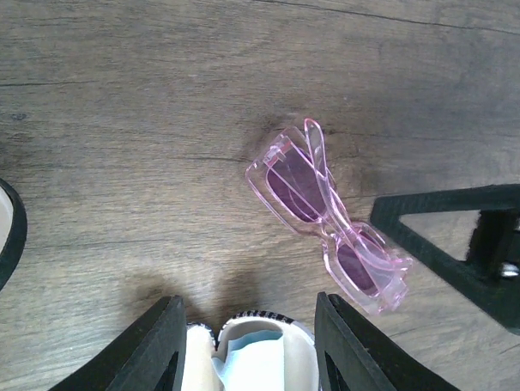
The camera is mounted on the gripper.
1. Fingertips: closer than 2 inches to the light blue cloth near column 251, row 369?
No
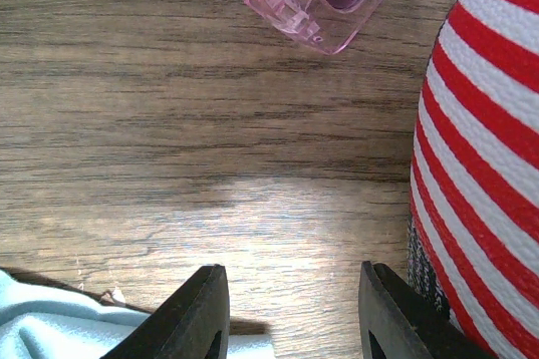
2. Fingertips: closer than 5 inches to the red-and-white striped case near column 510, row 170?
Yes
